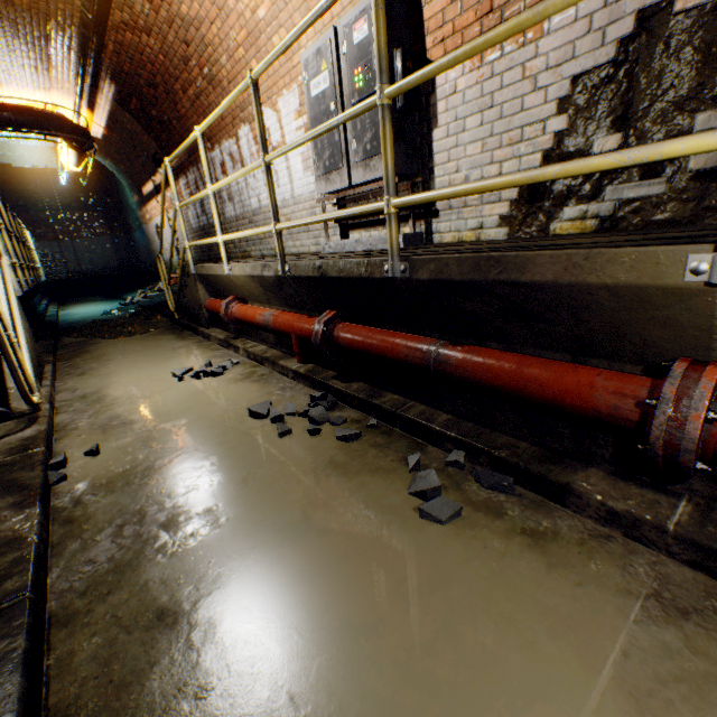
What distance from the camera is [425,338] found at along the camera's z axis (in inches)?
78.5

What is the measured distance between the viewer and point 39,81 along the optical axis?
7.21m

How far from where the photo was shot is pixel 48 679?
102cm

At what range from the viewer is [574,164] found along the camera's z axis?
1.13 m

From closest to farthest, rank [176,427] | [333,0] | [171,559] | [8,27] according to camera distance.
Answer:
[171,559] → [333,0] → [176,427] → [8,27]

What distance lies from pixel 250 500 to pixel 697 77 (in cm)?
305

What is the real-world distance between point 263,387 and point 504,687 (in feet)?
8.20

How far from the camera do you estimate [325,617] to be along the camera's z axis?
111cm

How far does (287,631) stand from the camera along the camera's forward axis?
1083 millimetres

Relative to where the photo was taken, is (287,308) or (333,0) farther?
(287,308)

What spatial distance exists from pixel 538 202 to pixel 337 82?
7.23 feet

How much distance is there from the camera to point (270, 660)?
1.01m

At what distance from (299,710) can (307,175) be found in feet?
16.1

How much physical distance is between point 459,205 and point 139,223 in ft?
47.3

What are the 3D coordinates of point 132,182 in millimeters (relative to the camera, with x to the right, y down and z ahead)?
(-7187, -5618, 11414)

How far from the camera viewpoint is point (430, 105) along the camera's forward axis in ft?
9.80

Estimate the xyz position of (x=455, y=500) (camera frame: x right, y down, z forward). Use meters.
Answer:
(0.42, 0.61, 1.54)

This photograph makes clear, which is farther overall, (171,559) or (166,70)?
(166,70)

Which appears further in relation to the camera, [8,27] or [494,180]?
[8,27]

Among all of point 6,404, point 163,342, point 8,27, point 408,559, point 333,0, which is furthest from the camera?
point 8,27

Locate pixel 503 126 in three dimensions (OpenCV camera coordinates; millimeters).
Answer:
(1051, -1684, 2598)

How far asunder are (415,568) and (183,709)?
0.74 m

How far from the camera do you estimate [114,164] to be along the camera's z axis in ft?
36.8
